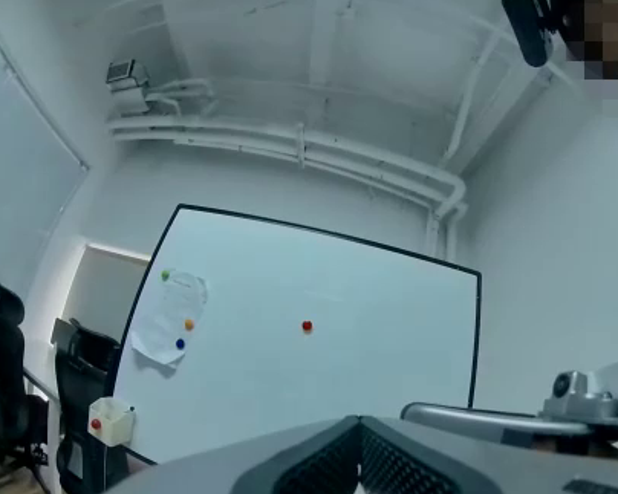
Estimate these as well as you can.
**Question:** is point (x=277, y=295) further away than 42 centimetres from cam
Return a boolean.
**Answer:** true

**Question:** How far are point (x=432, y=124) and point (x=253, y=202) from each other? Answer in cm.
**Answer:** 179.6 centimetres

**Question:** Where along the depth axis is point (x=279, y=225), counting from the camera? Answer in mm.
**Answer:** 816 millimetres

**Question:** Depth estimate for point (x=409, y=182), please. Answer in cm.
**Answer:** 174.6 centimetres

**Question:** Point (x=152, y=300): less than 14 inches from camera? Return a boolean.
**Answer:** false

